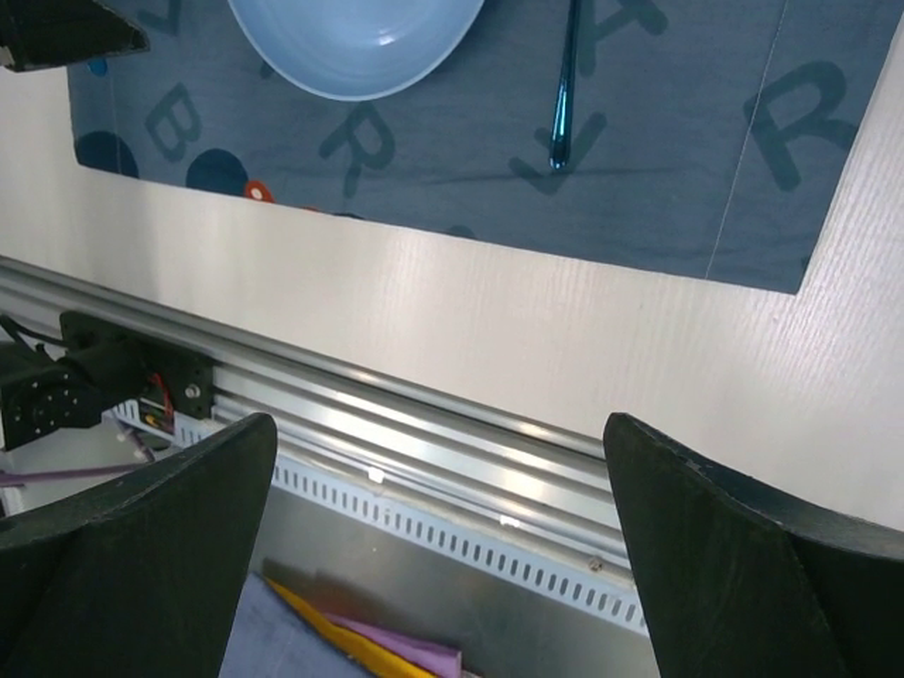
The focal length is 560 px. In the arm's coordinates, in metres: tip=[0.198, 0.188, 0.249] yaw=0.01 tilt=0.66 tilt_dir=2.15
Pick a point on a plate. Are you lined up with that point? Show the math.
Plate: at (346, 50)
Spot straight below the gripper: (584, 266)
Error right in the image ~ -0.165 m
Error up in the image ~ 0.133 m
Image right, in the arm's axes = (cos(yaw), sin(yaw)) = (cos(0.01), sin(0.01)) = (1.000, 0.010)
Image up, in the arm's axes = (-sin(yaw), cos(yaw)) = (-0.010, 1.000)
Move = error right * image right + error up * image up = -0.165 * (1.000, 0.010) + 0.133 * (-0.010, 1.000) = (-0.166, 0.131) m
Goal = tip + move = (0.198, 0.188) + (-0.166, 0.131) = (0.032, 0.319) m
Distance to move = sqrt((-0.166)**2 + 0.131**2) = 0.211 m
Lined up (within 0.02 m)? 0.211 >= 0.02, so no
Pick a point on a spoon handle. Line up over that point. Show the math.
Spoon handle: at (560, 141)
Spot straight below the gripper: (584, 266)
Error right in the image ~ -0.020 m
Error up in the image ~ 0.076 m
Image right, in the arm's axes = (cos(yaw), sin(yaw)) = (cos(0.01), sin(0.01)) = (1.000, 0.010)
Image up, in the arm's axes = (-sin(yaw), cos(yaw)) = (-0.010, 1.000)
Move = error right * image right + error up * image up = -0.020 * (1.000, 0.010) + 0.076 * (-0.010, 1.000) = (-0.021, 0.076) m
Goal = tip + move = (0.198, 0.188) + (-0.021, 0.076) = (0.177, 0.264) m
Distance to move = sqrt((-0.021)**2 + 0.076**2) = 0.079 m
Lined up before the move (within 0.02 m)? 0.079 >= 0.02, so no
